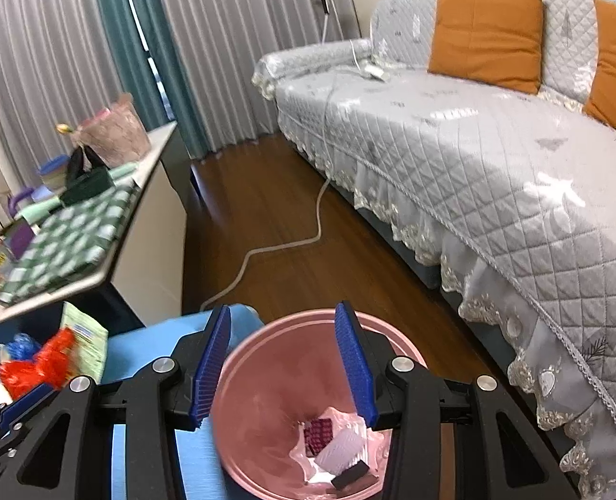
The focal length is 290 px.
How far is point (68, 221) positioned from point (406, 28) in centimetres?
159.8

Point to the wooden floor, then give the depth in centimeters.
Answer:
[282, 222], 106.9 centimeters

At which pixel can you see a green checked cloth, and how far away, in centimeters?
(68,246), 35.8 centimeters

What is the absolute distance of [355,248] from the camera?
2.892ft

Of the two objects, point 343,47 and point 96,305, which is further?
point 343,47

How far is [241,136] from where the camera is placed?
2018 millimetres

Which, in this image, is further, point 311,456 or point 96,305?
point 311,456

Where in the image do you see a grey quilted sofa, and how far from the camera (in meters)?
[496,156], 0.336 meters

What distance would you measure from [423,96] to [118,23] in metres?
1.993

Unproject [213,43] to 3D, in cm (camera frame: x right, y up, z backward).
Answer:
(-61.8, 141.2, -155.3)

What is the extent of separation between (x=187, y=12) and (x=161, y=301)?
1.982 m

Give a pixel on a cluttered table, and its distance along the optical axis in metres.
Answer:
(101, 270), 0.308 metres

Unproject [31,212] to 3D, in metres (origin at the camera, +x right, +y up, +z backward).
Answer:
(-0.795, 0.102, -0.555)

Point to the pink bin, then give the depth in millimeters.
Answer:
(263,403), 392 millimeters

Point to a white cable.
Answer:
(282,246)

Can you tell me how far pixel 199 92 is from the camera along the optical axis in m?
1.713

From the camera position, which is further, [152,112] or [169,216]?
[152,112]

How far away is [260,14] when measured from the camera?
1528 mm

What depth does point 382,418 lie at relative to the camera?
68 millimetres

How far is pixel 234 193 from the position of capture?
1354 millimetres

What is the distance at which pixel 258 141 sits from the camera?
6.480ft

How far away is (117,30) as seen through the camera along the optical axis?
1230 mm

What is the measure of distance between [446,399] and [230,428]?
308 mm
